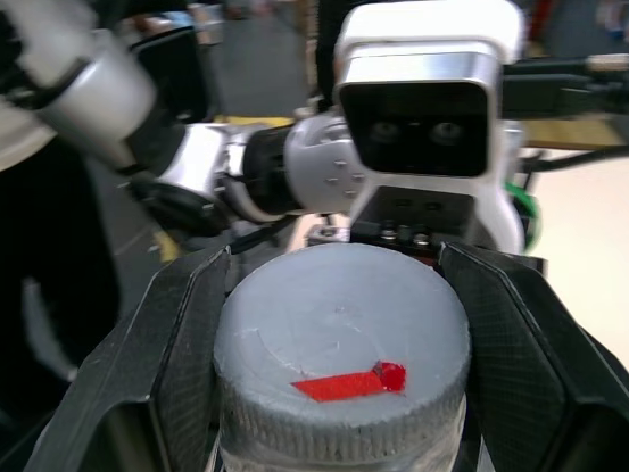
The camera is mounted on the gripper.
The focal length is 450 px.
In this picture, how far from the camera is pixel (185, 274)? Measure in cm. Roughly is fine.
8
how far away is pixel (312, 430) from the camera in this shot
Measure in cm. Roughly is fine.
7
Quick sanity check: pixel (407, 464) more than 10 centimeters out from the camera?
No.
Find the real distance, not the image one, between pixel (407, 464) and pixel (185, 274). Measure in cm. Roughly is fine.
5
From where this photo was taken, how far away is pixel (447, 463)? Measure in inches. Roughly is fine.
3
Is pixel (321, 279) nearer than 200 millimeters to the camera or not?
Yes.
